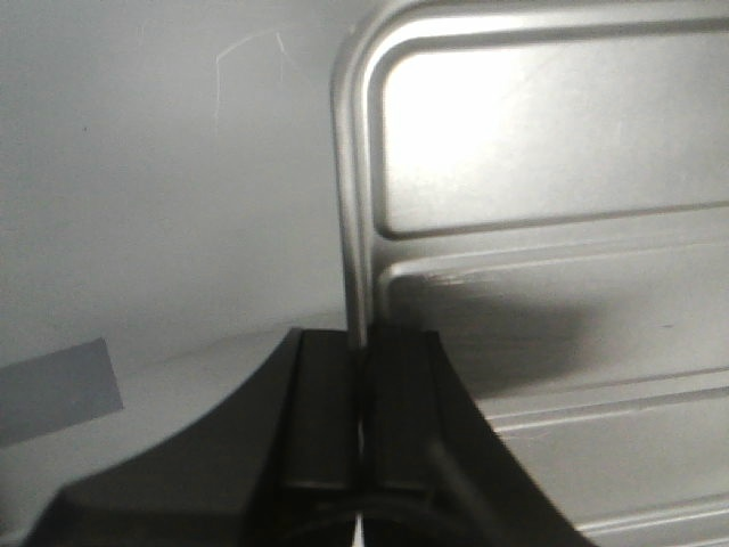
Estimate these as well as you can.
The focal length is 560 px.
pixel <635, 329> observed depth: 12.3 cm
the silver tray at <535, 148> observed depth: 11.0 cm
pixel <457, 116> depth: 10.6 cm
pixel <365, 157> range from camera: 10.6 cm
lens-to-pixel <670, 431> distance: 13.6 cm
